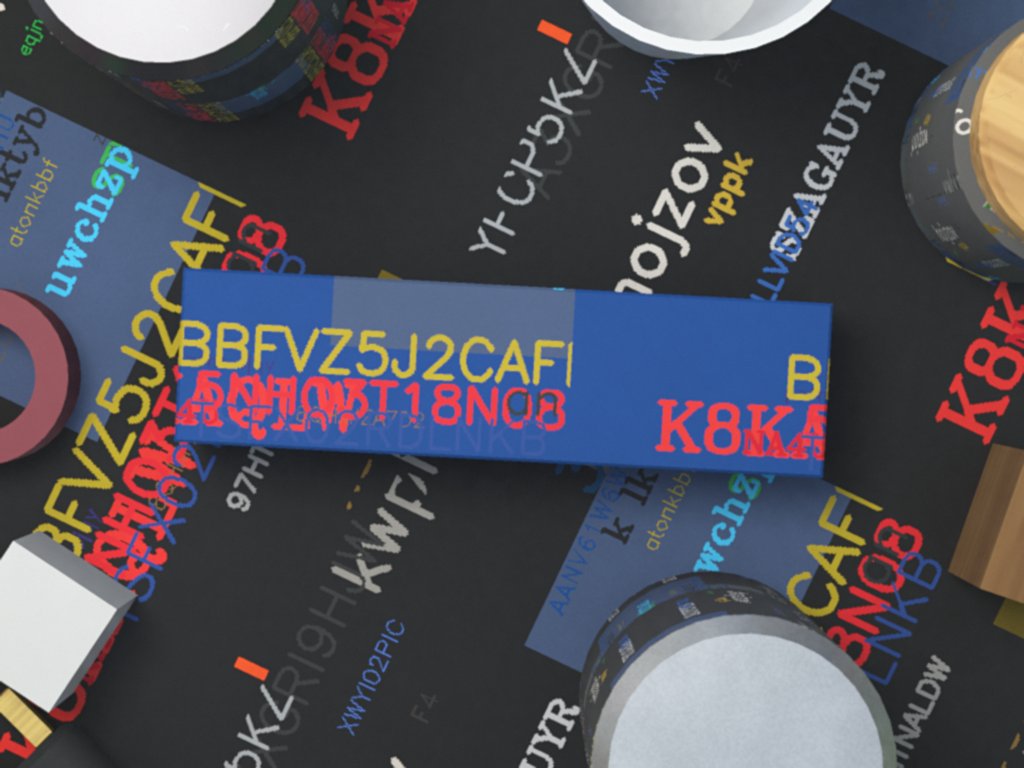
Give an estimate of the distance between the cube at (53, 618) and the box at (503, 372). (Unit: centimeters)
14.1
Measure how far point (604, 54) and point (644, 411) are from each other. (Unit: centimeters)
10.9
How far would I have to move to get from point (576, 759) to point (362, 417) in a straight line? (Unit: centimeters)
12.3
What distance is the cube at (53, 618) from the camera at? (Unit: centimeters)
61.5
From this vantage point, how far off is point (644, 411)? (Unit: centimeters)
60.9
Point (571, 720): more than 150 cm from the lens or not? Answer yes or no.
No
